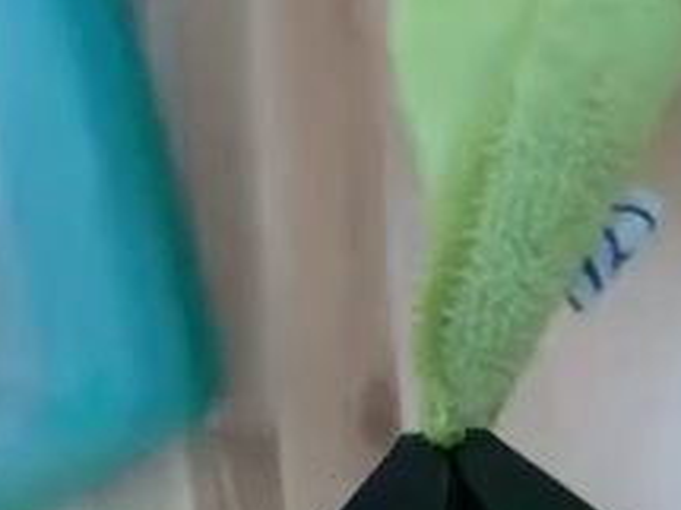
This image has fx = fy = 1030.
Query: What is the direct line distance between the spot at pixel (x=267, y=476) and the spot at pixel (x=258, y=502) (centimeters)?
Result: about 0.8 centimeters
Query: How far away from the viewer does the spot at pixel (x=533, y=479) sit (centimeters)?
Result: about 9.0 centimeters
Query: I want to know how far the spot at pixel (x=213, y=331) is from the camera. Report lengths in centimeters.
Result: about 31.2 centimeters
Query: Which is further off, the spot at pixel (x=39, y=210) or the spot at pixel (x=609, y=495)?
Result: the spot at pixel (x=39, y=210)
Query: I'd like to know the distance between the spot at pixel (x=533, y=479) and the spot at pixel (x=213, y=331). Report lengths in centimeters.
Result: about 22.9 centimeters
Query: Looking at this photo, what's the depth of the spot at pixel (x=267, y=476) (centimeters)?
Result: about 29.1 centimeters
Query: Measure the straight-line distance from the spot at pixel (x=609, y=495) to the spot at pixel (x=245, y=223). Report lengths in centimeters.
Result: about 13.7 centimeters
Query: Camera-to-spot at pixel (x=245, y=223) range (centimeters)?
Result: about 31.0 centimeters
